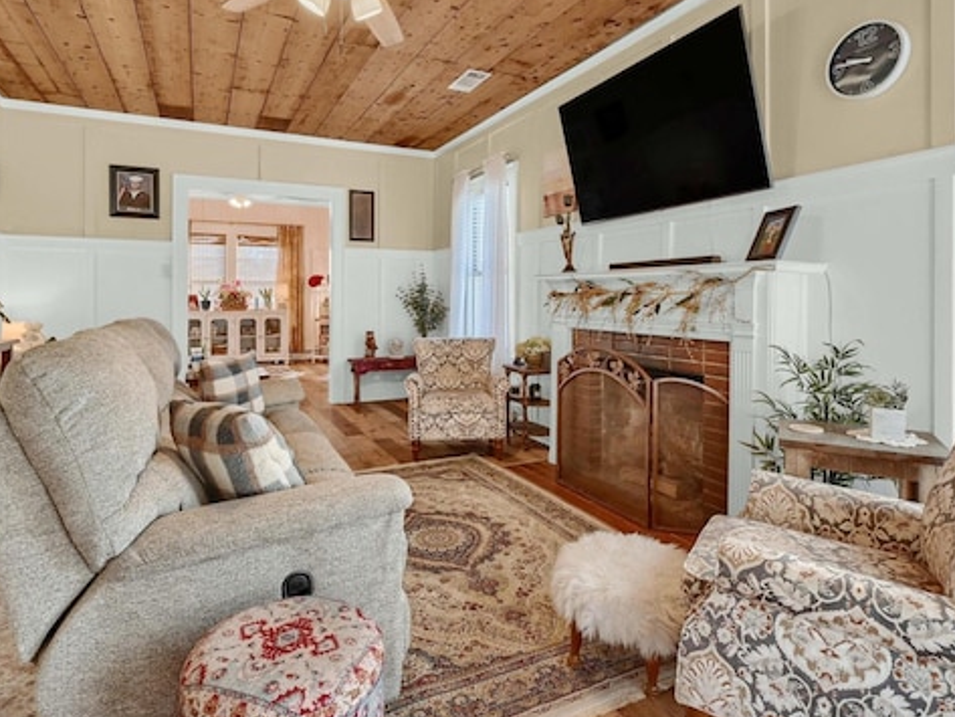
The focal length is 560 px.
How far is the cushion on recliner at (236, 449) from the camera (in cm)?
154.3
